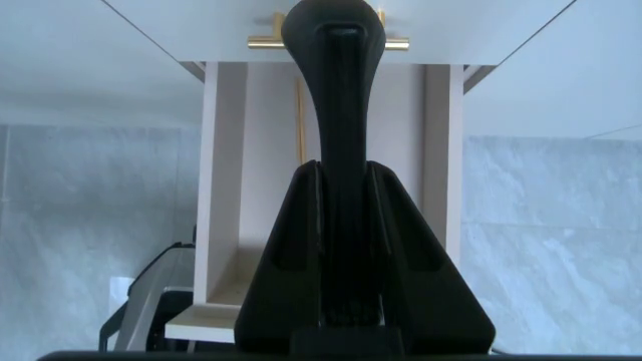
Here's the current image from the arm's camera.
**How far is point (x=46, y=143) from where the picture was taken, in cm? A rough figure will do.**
about 102 cm

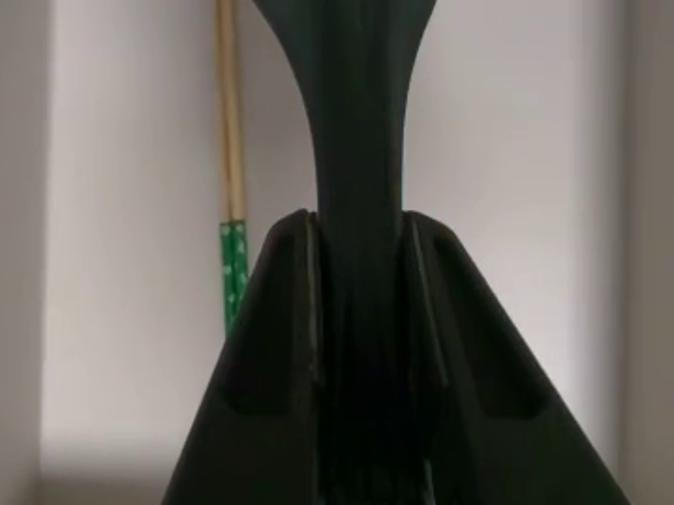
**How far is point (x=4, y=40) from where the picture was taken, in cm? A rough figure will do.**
about 28 cm

